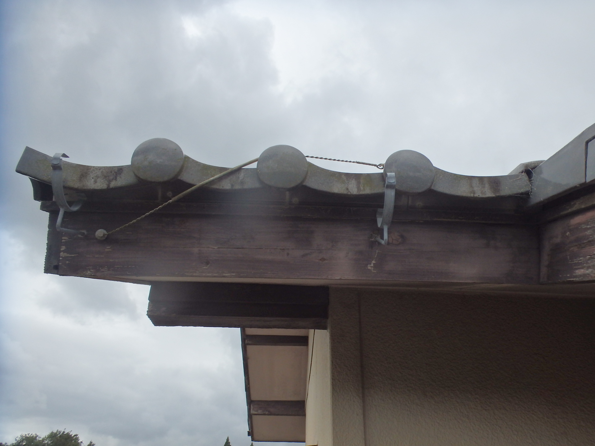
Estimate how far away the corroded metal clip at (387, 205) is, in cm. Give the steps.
Edges: (391, 172), (379, 243)
True size ~ 15.2 cm
Apparent size = sqrt((391 - 379)**2 + (243 - 172)**2) = 72 px
Focal length ~ 480 px
Distance from the camera = focal length * true size / apparent size = 480 * 15.2 / 72 = 101.3 cm
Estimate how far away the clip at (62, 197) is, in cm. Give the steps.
Edges: (62, 153), (71, 234)
True size ~ 17.1 cm
Apparent size = sqrt((71 - 62)**2 + (234 - 153)**2) = 81 px
Distance from the camera = focal length * true size / apparent size = 480 * 17.1 / 81 = 101.3 cm
